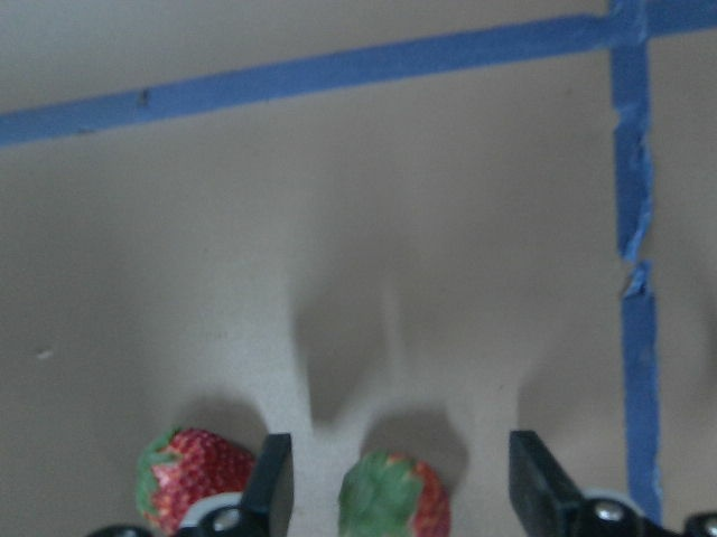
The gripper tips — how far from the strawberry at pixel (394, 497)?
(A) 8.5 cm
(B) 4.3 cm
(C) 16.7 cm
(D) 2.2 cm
D
